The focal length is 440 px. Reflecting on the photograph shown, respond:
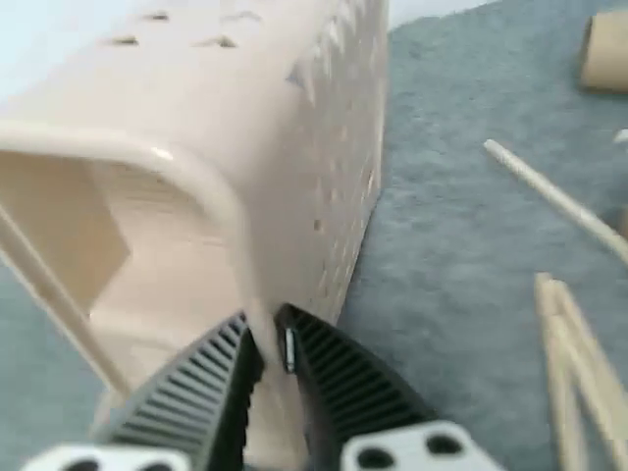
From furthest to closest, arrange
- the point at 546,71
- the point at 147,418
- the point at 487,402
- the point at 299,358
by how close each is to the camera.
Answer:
the point at 546,71
the point at 487,402
the point at 299,358
the point at 147,418

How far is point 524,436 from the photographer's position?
0.588 feet

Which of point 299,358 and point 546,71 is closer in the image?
point 299,358

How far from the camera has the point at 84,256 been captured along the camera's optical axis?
0.157m

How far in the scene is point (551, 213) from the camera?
246mm

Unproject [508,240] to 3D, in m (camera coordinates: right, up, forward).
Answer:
(0.104, -0.002, 0.239)

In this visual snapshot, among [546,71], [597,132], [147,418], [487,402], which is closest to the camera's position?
[147,418]

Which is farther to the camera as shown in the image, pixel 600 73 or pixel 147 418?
pixel 600 73

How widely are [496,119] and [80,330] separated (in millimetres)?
275

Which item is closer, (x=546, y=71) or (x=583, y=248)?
(x=583, y=248)

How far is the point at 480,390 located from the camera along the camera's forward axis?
0.193 meters

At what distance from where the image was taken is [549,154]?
10.81 inches

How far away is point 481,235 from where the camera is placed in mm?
243

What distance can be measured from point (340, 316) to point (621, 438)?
125 mm

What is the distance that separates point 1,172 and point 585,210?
0.266m

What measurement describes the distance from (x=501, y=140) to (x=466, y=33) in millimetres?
137

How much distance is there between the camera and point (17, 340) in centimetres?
24.4

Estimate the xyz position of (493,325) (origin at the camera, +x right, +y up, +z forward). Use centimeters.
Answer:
(8.4, -4.2, 21.0)

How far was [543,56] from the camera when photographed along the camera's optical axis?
34.1cm

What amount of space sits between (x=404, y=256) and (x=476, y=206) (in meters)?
0.055

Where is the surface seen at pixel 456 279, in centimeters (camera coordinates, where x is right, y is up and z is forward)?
(7.3, -2.2, 22.8)

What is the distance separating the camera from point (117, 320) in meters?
0.159

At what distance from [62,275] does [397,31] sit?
34.4 cm
